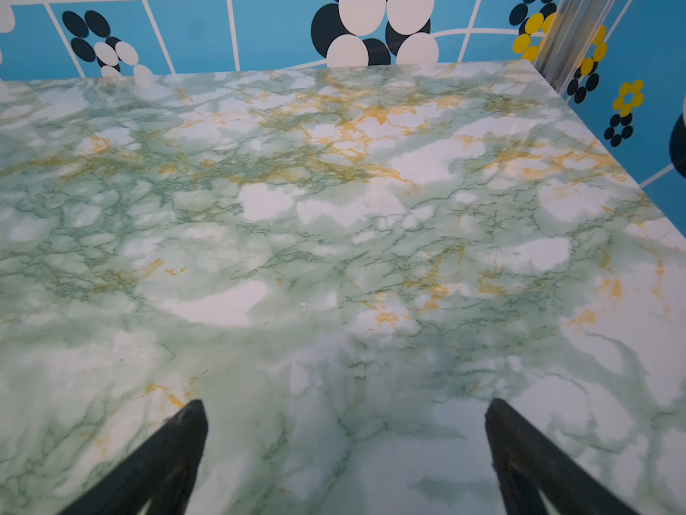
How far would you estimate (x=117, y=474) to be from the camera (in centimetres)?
6.2

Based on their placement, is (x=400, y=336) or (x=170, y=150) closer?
(x=400, y=336)

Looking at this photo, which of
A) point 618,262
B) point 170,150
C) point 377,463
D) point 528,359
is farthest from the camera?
point 170,150

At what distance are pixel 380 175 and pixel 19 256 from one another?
0.276 m

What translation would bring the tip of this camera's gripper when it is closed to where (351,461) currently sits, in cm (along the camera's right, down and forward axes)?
(0.5, 4.0, 4.0)

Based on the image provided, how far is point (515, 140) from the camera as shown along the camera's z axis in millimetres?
266

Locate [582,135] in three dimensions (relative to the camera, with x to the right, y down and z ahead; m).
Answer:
(0.226, -0.108, 0.274)

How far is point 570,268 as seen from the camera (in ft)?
0.625

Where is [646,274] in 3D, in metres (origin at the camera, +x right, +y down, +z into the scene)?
(0.194, 0.010, 0.187)

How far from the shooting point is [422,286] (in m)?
0.185

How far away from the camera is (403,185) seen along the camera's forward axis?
0.777ft

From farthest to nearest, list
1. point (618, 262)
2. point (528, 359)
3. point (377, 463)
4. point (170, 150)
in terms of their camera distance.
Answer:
1. point (170, 150)
2. point (618, 262)
3. point (528, 359)
4. point (377, 463)

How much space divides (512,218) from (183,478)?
0.233 m

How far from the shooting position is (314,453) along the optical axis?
13.8 cm

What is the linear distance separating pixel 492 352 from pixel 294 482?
11.9 centimetres

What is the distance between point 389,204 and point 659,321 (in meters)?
0.174

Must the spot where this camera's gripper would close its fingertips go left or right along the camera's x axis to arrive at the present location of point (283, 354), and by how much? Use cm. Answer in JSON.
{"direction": "left", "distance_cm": 3.3}

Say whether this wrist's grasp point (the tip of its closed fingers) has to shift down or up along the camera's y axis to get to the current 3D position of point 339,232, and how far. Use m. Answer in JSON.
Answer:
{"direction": "up", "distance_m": 0.066}

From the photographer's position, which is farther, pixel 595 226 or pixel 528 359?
pixel 595 226

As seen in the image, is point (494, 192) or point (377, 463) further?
point (494, 192)

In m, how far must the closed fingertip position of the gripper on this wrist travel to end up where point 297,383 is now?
0.064

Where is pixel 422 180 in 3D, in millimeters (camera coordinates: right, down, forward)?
(66, -59, 239)

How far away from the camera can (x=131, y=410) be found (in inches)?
5.85

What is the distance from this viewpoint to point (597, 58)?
1.100 feet

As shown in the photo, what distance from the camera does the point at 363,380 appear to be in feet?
0.509

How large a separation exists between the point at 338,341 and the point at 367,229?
8.1 centimetres

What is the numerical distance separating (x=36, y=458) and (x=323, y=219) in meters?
0.195
